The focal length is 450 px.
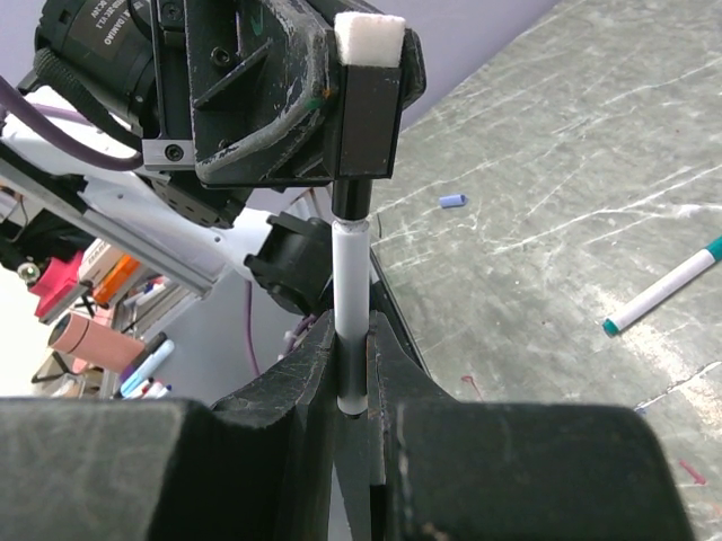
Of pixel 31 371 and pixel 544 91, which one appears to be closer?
pixel 544 91

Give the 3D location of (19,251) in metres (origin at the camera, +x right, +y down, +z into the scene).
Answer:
(-0.936, -0.044, 1.171)

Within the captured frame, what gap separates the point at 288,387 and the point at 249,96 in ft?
0.293

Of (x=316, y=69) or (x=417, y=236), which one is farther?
(x=417, y=236)

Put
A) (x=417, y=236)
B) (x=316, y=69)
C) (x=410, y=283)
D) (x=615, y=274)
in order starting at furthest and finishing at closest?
(x=417, y=236)
(x=410, y=283)
(x=615, y=274)
(x=316, y=69)

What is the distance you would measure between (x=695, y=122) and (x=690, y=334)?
0.210 m

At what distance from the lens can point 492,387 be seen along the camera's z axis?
0.382m

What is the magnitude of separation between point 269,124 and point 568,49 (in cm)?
57.5

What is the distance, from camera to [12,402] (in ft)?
0.112

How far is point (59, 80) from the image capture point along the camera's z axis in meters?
0.208

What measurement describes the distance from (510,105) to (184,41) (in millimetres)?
497

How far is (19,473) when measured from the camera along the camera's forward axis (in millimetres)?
31

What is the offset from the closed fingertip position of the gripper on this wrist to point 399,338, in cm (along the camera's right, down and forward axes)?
(3.7, 5.6, 32.0)

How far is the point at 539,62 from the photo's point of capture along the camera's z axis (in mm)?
576

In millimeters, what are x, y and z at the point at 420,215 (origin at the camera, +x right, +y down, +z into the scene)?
(63, -66, 556)

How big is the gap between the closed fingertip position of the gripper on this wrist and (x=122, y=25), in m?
0.180

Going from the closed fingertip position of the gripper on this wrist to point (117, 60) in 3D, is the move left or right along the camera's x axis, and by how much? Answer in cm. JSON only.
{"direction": "left", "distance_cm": 11.3}

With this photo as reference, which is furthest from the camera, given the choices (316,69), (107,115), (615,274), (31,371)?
(31,371)

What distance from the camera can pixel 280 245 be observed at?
1.387ft

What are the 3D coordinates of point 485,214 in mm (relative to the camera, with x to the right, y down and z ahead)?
(129, -60, 492)

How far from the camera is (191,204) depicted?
0.284 metres

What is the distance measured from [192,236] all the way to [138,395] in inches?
16.04

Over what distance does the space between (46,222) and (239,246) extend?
1086 mm

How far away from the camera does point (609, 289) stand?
1.204ft

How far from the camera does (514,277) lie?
0.427 meters

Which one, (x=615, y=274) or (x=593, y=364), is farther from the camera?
(x=615, y=274)

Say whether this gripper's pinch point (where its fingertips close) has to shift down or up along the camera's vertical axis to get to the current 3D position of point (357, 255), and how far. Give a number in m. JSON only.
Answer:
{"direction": "up", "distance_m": 0.022}
